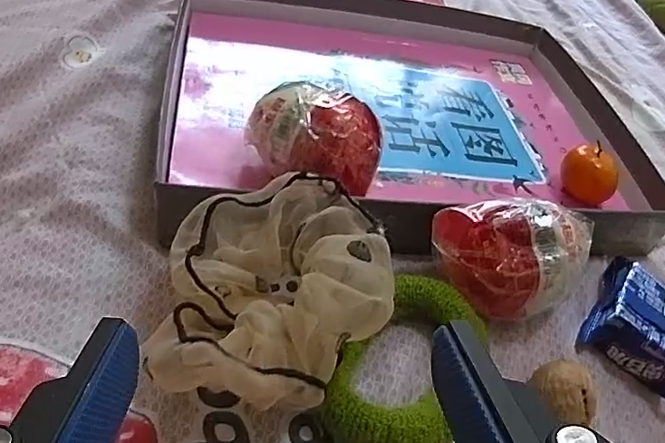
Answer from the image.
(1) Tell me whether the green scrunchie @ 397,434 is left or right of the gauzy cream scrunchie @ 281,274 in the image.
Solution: right
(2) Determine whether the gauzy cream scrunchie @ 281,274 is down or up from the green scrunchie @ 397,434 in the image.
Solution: up
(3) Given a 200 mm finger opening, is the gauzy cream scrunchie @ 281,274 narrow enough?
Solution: yes
